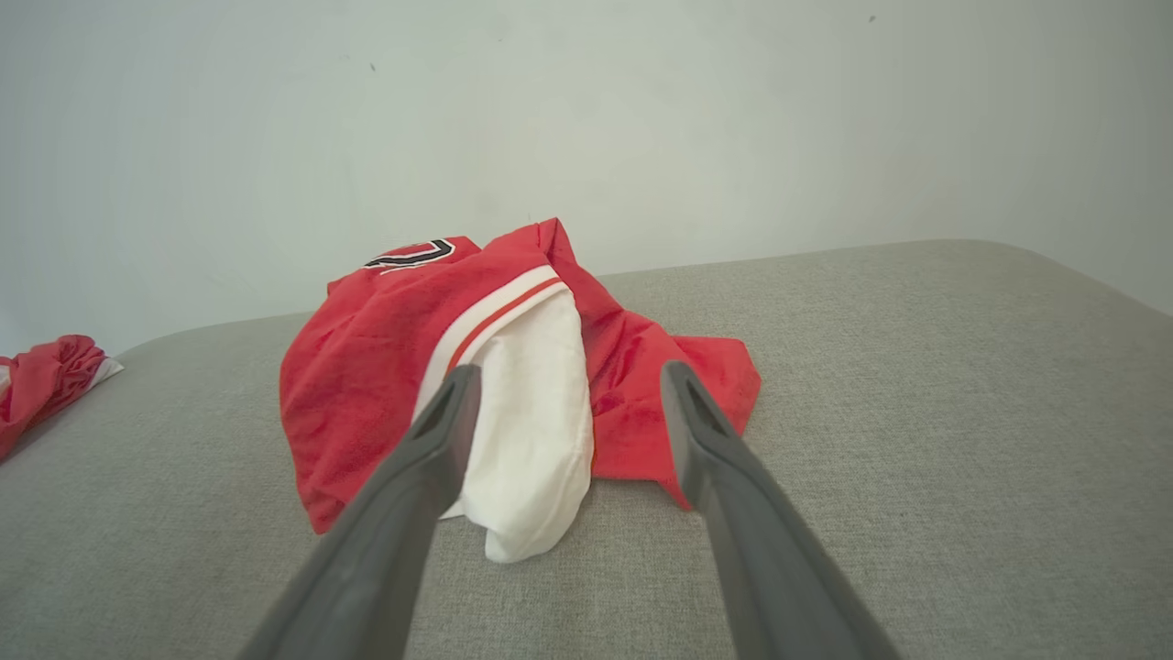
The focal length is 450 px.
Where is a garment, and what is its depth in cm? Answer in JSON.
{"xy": [450, 303], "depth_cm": 21.2}
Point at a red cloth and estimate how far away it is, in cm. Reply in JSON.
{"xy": [356, 377], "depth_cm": 20.2}
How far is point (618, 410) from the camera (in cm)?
22.0
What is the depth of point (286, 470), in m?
0.267
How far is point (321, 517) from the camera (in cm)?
21.1
